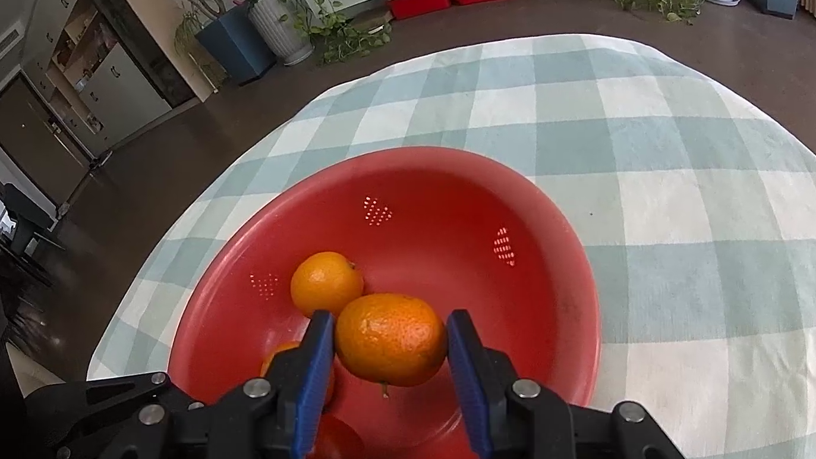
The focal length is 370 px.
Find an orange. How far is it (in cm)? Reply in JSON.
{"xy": [389, 336], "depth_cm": 11.2}
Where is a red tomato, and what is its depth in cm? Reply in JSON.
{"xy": [336, 455], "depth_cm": 12.6}
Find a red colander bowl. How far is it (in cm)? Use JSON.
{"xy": [446, 226], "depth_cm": 18.1}
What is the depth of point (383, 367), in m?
0.110
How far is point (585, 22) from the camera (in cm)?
116.1
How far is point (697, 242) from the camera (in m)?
0.135
